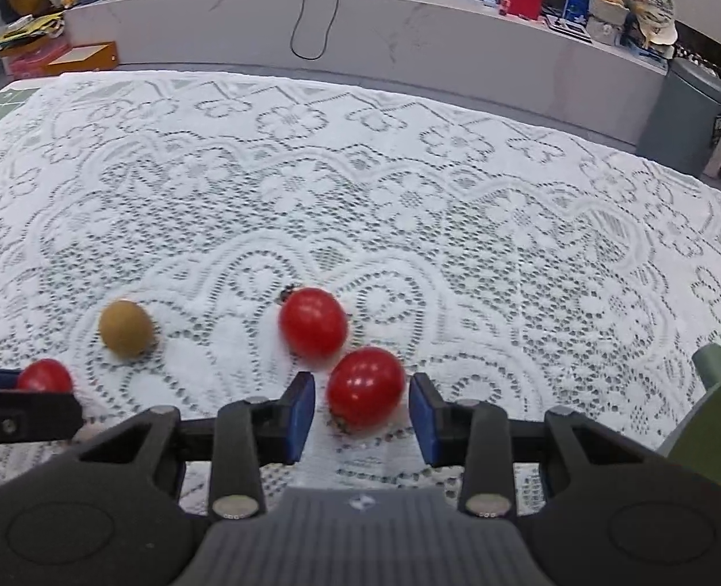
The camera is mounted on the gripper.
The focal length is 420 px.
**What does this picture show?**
A black gripper is positioned around a shiny red tomato-like item on a white lace tablecloth, with more small round items nearby and a pale ledge holding assorted things in the background.

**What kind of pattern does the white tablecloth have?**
The tablecloth has a lacy pattern of flowers and scalloped curves.

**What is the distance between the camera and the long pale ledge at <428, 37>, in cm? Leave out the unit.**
120.3

